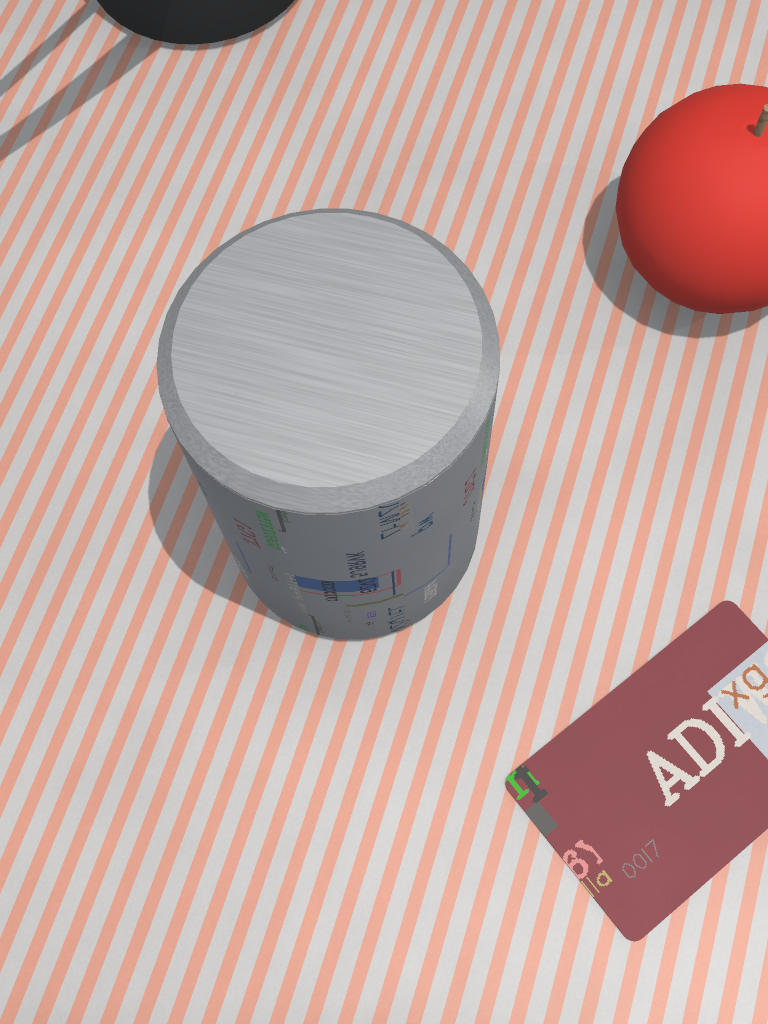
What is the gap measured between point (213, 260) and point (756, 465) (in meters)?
0.184

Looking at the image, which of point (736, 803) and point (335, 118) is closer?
point (736, 803)

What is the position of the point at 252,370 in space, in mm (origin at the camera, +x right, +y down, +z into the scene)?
(-28, -30, 239)

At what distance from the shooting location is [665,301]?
14.47 inches

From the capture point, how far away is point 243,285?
24.7 centimetres

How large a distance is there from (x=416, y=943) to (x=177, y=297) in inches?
6.99

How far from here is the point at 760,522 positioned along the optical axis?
34.0 centimetres

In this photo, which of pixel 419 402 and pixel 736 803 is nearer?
pixel 419 402

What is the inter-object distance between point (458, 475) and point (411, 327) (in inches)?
1.31

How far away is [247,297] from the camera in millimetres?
245

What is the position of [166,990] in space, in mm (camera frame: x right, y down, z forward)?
(-57, 126, 298)

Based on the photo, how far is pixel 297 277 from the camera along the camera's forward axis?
0.247 meters

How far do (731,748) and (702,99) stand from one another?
18.4cm

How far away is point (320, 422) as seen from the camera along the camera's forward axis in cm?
23.4

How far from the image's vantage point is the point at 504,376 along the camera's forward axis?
1.180 feet

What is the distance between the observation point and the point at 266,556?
0.270 meters

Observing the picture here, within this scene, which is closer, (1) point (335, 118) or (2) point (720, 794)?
(2) point (720, 794)
